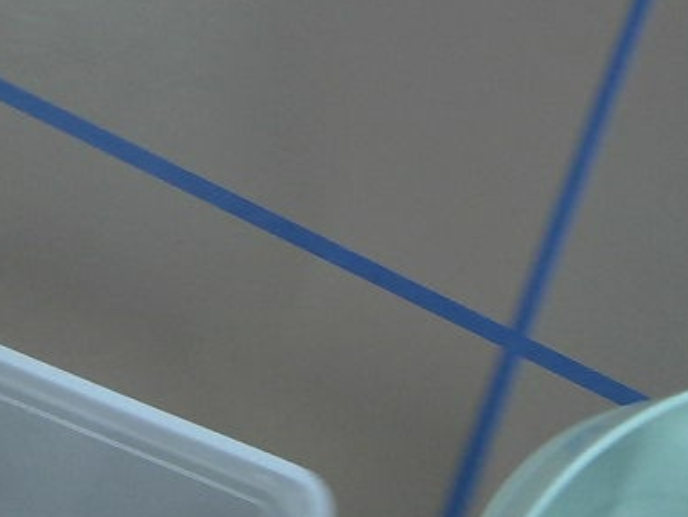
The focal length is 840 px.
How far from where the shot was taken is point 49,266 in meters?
0.385

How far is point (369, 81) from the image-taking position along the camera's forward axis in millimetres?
422

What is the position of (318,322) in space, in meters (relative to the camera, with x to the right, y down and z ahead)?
(-0.011, 0.030, 0.389)

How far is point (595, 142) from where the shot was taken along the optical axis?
425mm

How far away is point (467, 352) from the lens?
392mm

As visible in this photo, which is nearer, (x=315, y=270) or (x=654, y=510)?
(x=654, y=510)

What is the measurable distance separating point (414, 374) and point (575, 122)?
0.157m

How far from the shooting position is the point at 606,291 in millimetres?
405

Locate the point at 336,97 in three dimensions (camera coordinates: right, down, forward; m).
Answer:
(-0.003, -0.080, 0.418)

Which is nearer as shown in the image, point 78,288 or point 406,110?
point 78,288

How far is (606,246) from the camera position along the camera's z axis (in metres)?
0.411

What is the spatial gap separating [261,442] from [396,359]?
0.071 m

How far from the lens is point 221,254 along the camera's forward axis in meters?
0.393

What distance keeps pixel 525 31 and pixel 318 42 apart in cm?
11.0

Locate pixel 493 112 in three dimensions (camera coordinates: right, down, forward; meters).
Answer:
(0.076, -0.075, 0.424)

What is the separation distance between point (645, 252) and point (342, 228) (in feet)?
0.503

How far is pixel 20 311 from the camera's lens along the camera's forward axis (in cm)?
37.9

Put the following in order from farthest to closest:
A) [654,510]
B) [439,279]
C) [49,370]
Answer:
[439,279] → [49,370] → [654,510]

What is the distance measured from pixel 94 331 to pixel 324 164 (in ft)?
0.430

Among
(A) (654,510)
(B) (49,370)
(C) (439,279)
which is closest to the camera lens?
(A) (654,510)

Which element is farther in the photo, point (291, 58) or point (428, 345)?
point (291, 58)

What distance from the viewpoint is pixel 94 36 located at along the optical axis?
1.360 ft

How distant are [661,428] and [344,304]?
0.203m
